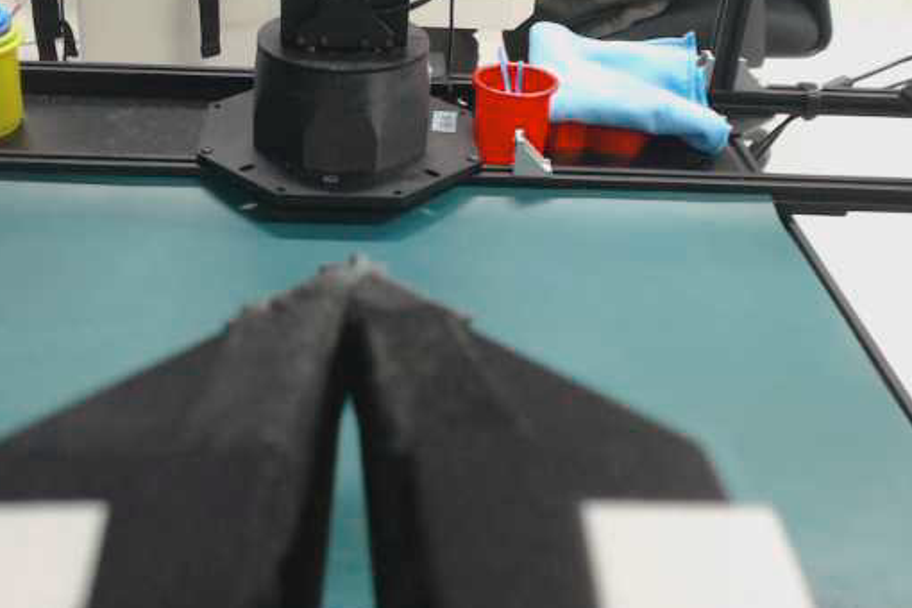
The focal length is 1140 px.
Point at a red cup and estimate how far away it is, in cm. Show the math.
Position in the image: (514, 113)
Edge pixels: (474, 113), (549, 113)
Apparent size = 549 - 474 = 75 px
Actual size: about 5.5 cm
Depth = focal length * actual size / apparent size = 1140 * 5.5 / 75 = 83.6 cm
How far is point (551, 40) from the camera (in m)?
0.987
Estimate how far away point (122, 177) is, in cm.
81.8
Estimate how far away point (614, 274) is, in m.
0.723
